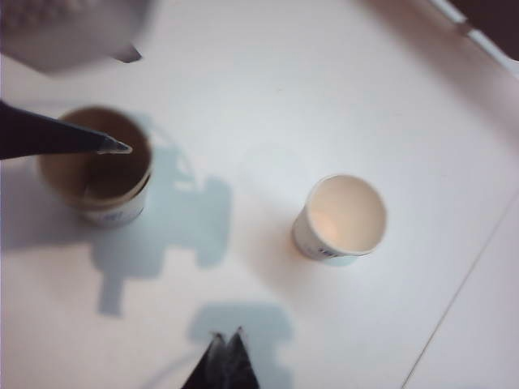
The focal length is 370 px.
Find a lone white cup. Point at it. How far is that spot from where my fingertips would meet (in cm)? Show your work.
Where the fingertips would meet: at (229, 336), depth ≈ 9.6 cm
Lone white cup: at (340, 220), depth ≈ 38.4 cm
Ahead = object depth - fingertip depth = 38.4 - 9.6 = 28.8 cm
Right of the fingertips ≈ 8.9 cm
Down from the fingertips ≈ -0.9 cm
Distance = √(ahead² + right² + down²) = √(28.8² + 8.9² + (-0.9)²) = 30.2 cm
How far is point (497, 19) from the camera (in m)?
0.496
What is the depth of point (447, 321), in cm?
39.7
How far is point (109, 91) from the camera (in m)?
0.393
